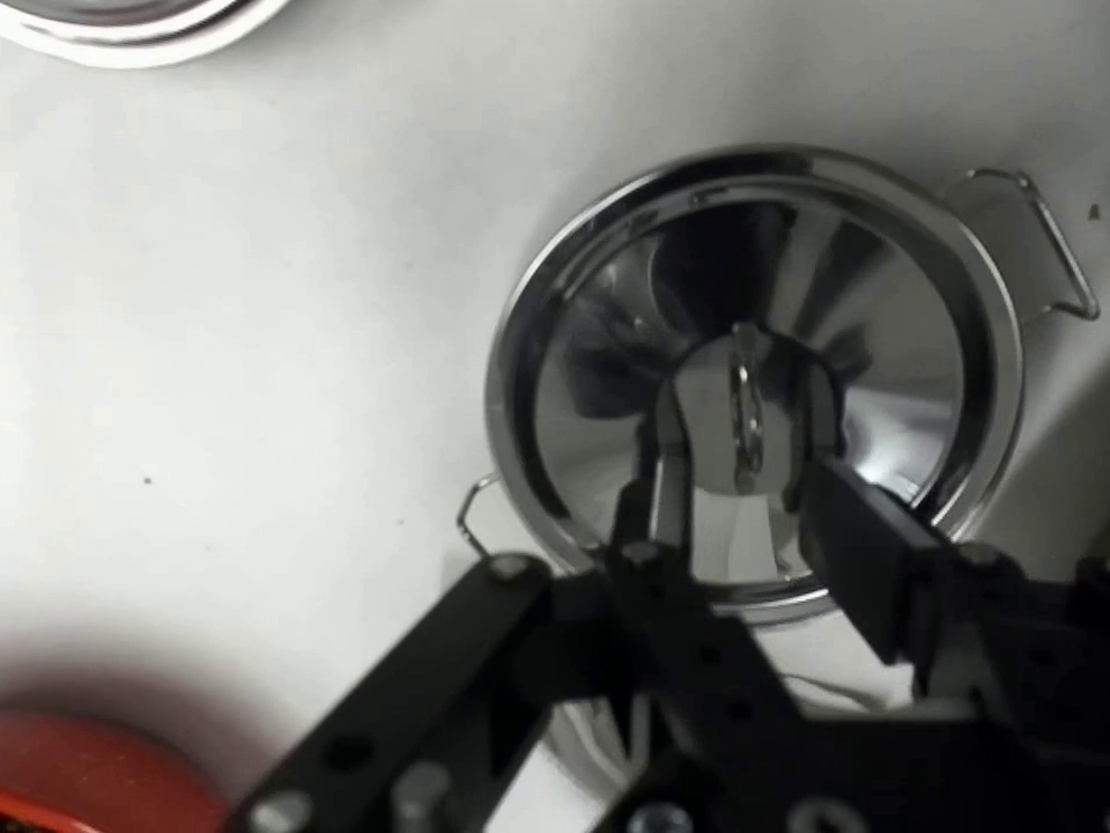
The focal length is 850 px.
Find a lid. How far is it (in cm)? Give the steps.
Pixel: (764, 264)
Edges: (507, 309), (1011, 440)
Apparent size = √((1011 − 507)² + (440 − 309)²) = 521 px
Physical size ≈ 11.2 cm
Distance from the camera = focal length × physical size / apparent size = 850 × 11.2 / 521 = 18.3 cm
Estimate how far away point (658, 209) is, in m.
0.173
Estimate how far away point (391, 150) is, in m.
0.184
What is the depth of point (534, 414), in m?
0.194
